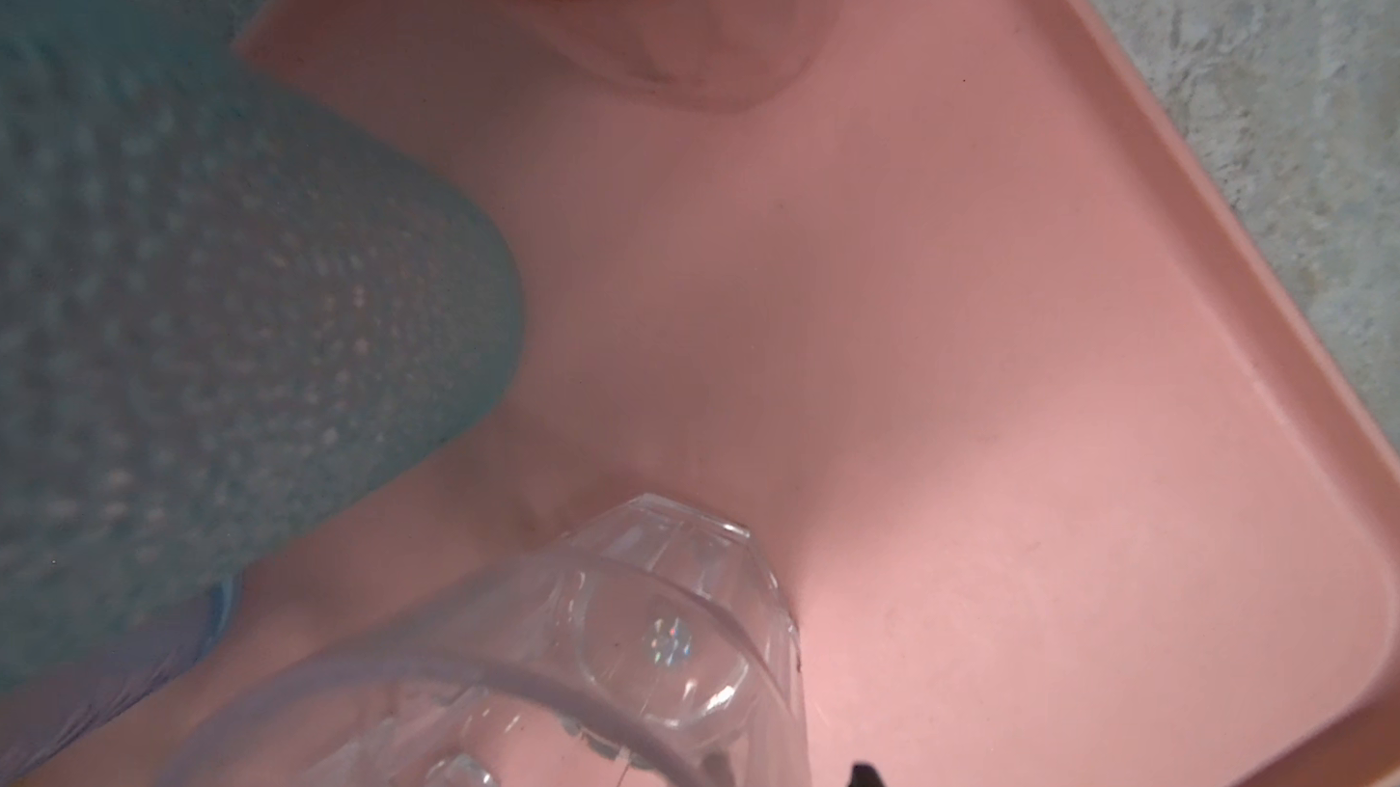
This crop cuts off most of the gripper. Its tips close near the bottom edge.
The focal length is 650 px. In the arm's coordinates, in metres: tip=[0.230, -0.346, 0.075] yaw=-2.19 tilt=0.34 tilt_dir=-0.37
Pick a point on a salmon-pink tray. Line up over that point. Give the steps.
Salmon-pink tray: at (910, 312)
Spot straight below the gripper: (786, 785)
Gap right in the picture ~ 0.023 m
Gap up in the picture ~ 0.064 m
Picture right, in the arm's axes = (cos(yaw), sin(yaw)) = (cos(-2.19), sin(-2.19)) = (-0.580, -0.814)
Picture up, in the arm's axes = (-sin(yaw), cos(yaw)) = (0.814, -0.580)
Move = gap right * picture right + gap up * picture up = 0.023 * (-0.580, -0.814) + 0.064 * (0.814, -0.580) = (0.039, -0.056) m
New position = tip + move = (0.230, -0.346) + (0.039, -0.056) = (0.269, -0.402) m
Distance to move = sqrt(0.039**2 + (-0.056)**2) = 0.068 m
Lined up before moving (within 0.02 m)? 0.068 >= 0.02, so no
